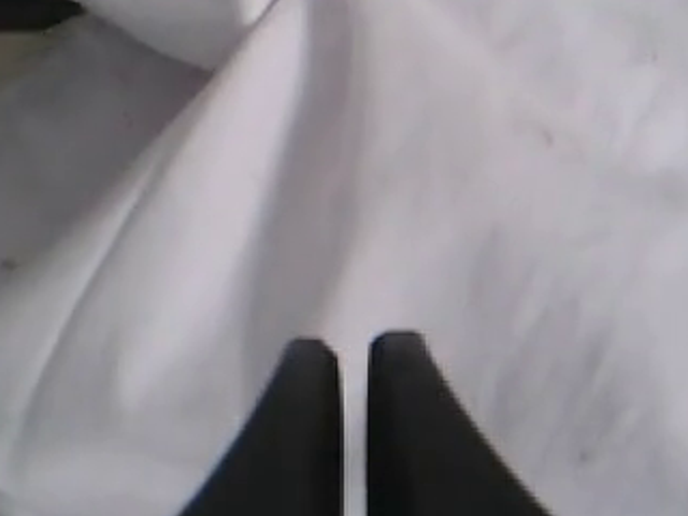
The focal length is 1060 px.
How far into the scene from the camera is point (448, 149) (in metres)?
0.24

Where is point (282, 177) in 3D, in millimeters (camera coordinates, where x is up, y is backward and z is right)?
(19, -245, -14)

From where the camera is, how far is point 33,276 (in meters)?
0.24

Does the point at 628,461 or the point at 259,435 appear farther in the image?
the point at 628,461

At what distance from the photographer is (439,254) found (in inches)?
9.44

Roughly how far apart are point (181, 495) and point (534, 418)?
8.1 centimetres

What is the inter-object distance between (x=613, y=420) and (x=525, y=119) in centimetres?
6.8

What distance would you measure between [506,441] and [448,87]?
0.262 ft

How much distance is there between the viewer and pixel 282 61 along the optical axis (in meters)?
0.24

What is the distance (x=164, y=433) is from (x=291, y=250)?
1.95 inches

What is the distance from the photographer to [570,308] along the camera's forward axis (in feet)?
0.77

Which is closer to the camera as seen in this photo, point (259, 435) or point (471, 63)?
point (259, 435)

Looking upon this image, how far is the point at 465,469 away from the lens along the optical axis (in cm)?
9.0

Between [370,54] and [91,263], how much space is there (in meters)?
0.08

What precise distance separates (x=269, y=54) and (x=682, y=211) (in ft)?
0.32

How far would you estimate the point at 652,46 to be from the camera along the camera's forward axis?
9.40 inches

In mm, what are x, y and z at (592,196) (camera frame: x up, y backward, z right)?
(14, -237, 56)

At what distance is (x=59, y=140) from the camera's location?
0.888ft

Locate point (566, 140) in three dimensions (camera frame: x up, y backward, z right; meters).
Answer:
(0.027, -0.240, 0.051)

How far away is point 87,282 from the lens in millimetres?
240

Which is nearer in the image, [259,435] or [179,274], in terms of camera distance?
[259,435]
